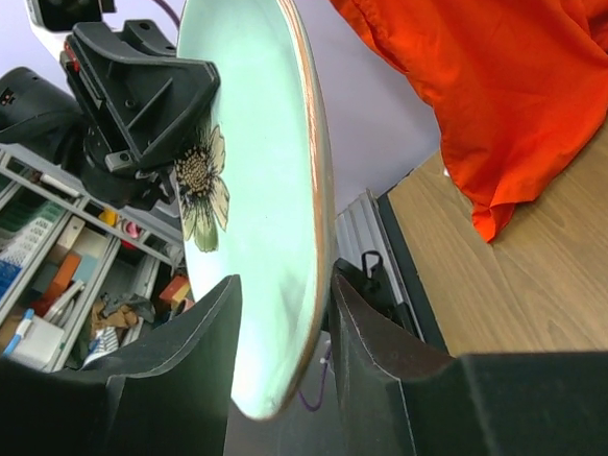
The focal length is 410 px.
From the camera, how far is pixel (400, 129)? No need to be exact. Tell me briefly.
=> 713 mm.
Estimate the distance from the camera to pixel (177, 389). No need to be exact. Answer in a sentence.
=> The camera is 72 mm from pixel (177, 389).
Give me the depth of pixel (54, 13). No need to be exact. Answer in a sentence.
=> I'd say 268 mm.
